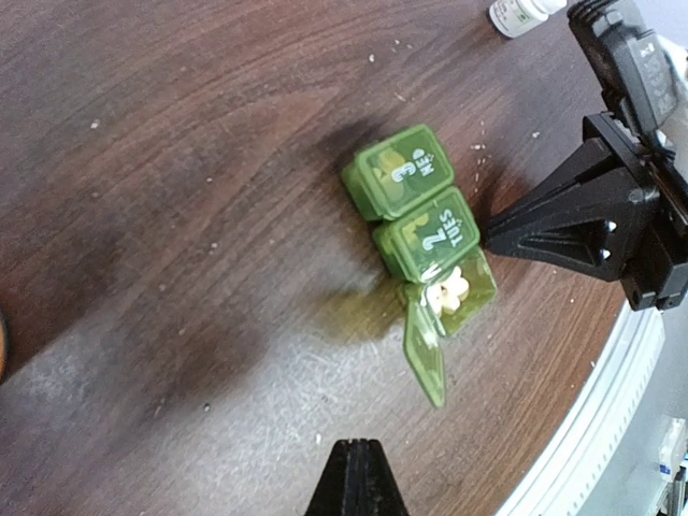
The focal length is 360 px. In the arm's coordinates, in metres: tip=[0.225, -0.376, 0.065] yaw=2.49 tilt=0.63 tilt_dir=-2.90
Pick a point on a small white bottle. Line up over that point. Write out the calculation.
Small white bottle: pixel (514, 16)
Going straight down, the gripper lands at: (300, 400)
Error right in the image ≈ 0.127 m
Error up in the image ≈ 0.225 m
Image right, in the arm's axes = (cos(yaw), sin(yaw)) = (cos(2.49), sin(2.49)) = (-0.795, 0.606)
Image up, in the arm's axes = (-sin(yaw), cos(yaw)) = (-0.606, -0.795)
Move = error right * image right + error up * image up = 0.127 * (-0.795, 0.606) + 0.225 * (-0.606, -0.795) = (-0.237, -0.102) m
Goal = tip + move = (0.225, -0.376) + (-0.237, -0.102) = (-0.012, -0.478) m
Length of the move = sqrt((-0.237)^2 + (-0.102)^2) = 0.258 m
Lined up to begin with (within 0.02 m)? 0.258 >= 0.02, so no
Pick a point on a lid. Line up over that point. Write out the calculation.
Lid: pixel (406, 167)
Going straight down, the gripper lands at: (300, 400)
Error right in the image ≈ 0.033 m
Error up in the image ≈ 0.095 m
Image right, in the arm's axes = (cos(yaw), sin(yaw)) = (cos(2.49), sin(2.49)) = (-0.795, 0.606)
Image up, in the arm's axes = (-sin(yaw), cos(yaw)) = (-0.606, -0.795)
Move = error right * image right + error up * image up = 0.033 * (-0.795, 0.606) + 0.095 * (-0.606, -0.795) = (-0.084, -0.056) m
Goal = tip + move = (0.225, -0.376) + (-0.084, -0.056) = (0.141, -0.432) m
Length of the move = sqrt((-0.084)^2 + (-0.056)^2) = 0.101 m
Lined up to begin with (within 0.02 m)? 0.101 >= 0.02, so no
